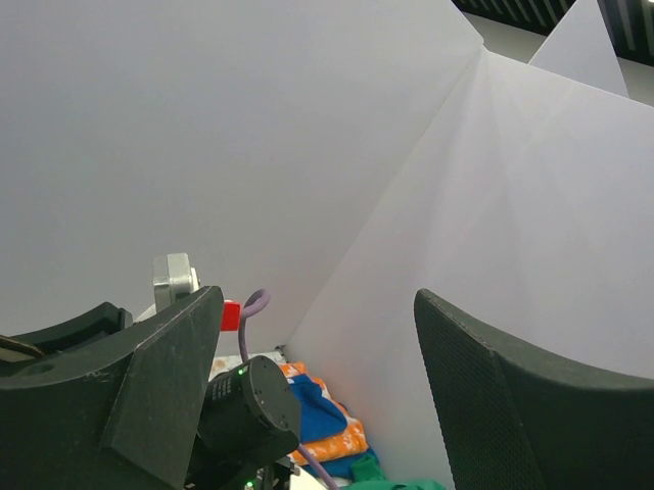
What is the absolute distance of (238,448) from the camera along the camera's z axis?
28.4cm

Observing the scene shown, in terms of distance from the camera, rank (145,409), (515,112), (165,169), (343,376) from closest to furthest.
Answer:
1. (145,409)
2. (165,169)
3. (515,112)
4. (343,376)

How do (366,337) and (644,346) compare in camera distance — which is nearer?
(644,346)

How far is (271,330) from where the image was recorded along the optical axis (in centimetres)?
114.1

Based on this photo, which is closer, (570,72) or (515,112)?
(515,112)

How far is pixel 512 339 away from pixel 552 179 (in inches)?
31.65

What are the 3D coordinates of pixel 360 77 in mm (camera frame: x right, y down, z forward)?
(82, -339, 789)

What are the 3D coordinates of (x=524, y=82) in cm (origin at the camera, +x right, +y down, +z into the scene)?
(42.8, -34.7, 82.5)

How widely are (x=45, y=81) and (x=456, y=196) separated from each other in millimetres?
780

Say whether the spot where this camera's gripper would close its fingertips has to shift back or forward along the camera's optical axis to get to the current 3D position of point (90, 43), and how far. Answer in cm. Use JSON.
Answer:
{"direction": "forward", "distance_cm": 37.6}

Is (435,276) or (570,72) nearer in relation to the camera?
(435,276)

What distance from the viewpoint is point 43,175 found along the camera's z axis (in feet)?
1.935

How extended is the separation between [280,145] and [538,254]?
54.5cm

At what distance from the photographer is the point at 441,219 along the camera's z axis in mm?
924

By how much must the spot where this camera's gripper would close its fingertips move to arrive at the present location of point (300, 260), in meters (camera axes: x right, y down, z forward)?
(-0.045, 0.013, 0.881)

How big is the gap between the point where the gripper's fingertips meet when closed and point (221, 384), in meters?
0.172

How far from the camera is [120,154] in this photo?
631mm

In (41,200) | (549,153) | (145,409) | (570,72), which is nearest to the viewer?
(145,409)

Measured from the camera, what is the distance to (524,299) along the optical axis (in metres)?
0.780

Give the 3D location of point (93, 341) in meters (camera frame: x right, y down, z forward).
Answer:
(-0.143, 0.059, 0.253)

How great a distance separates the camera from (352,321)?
107.4 cm

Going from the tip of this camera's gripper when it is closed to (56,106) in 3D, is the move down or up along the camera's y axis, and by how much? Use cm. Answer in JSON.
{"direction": "up", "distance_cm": 21.5}

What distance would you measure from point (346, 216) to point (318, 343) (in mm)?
381

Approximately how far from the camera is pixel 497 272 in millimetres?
824

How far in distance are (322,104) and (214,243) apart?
1.175 feet

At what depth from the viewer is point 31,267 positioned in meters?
0.660

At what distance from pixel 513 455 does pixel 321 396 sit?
93.8 centimetres
